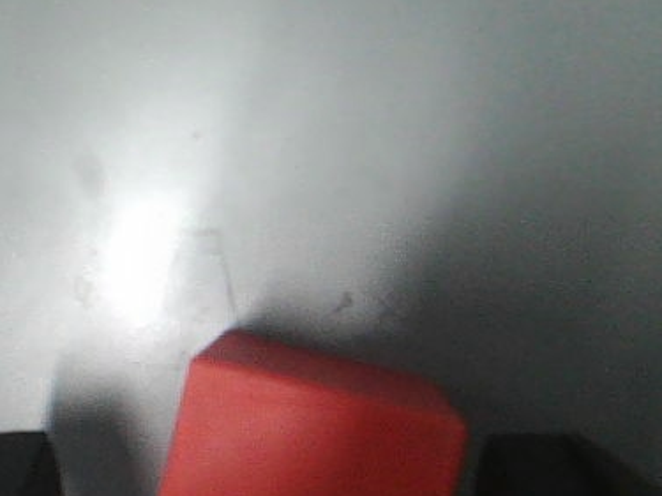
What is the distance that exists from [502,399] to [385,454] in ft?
0.141

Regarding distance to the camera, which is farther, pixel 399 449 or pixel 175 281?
pixel 175 281

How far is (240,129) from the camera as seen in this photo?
5.77 inches

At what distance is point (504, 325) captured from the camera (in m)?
0.144

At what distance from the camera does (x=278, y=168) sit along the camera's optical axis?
14.6 cm

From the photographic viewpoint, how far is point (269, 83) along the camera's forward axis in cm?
14.6

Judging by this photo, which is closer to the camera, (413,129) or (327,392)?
(327,392)

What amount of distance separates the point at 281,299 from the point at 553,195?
0.047 m

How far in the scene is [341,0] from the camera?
146 mm

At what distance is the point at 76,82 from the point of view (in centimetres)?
14.8

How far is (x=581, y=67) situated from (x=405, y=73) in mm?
28

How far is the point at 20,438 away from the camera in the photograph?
10.7 cm

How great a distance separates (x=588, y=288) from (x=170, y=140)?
0.072m

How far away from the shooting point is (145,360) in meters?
0.146

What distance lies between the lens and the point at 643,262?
5.66 inches

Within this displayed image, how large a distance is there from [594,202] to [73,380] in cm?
9.1

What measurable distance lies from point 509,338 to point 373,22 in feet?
0.184

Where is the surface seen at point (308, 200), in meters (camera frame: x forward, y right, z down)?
(0.146, -0.004, -0.008)

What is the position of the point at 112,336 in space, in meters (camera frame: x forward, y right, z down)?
(0.147, -0.037, 0.015)

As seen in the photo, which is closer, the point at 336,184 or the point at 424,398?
the point at 424,398

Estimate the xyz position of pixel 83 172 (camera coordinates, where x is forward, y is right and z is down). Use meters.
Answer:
(0.147, -0.042, -0.013)
